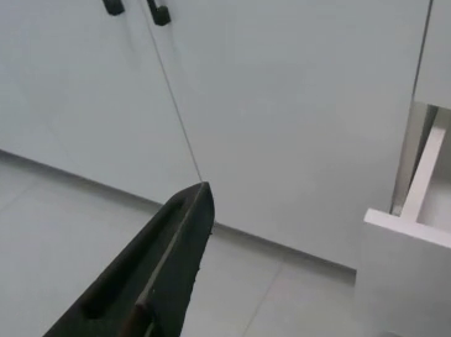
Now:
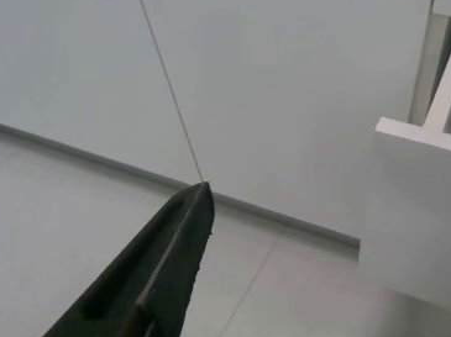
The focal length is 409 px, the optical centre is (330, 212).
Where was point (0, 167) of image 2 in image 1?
[24, 196]
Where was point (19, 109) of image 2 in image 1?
[44, 147]
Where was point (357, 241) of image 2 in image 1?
[353, 271]
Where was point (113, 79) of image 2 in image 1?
[134, 130]
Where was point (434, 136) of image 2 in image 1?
[409, 227]
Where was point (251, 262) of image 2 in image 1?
[257, 288]
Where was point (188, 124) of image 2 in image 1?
[201, 169]
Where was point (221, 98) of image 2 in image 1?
[232, 151]
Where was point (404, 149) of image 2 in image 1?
[386, 236]
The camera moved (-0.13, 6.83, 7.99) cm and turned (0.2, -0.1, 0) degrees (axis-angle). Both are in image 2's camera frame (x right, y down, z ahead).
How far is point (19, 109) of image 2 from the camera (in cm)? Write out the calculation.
Same point in image 1: (44, 147)
Lens distortion: small
Without the rotation = (44, 147) rotated by (-0.2, 0.1, 0) degrees = (45, 149)
Shift in y = 149 - 109 = 40 px
Pixels from centre = 149 - 212 = -63 px
Depth = (focal length × move down - pixels from centre × move ahead) / shift = (409 × 6.83 - (-63) × 7.99) / 40 = (2793.47 - (-503.37)) / 40 = 3296.84 / 40 = 82.4 cm
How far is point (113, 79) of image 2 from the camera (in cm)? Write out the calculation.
Same point in image 1: (134, 130)
Lens distortion: small
Without the rotation = (134, 130) rotated by (-0.2, 0.1, 0) degrees = (135, 132)
Shift in y = 132 - 79 = 53 px
Pixels from centre = 132 - 212 = -80 px
Depth = (focal length × move down - pixels from centre × move ahead) / shift = (409 × 6.83 - (-80) × 7.99) / 53 = (2793.47 - (-639.2)) / 53 = 3432.67 / 53 = 64.8 cm
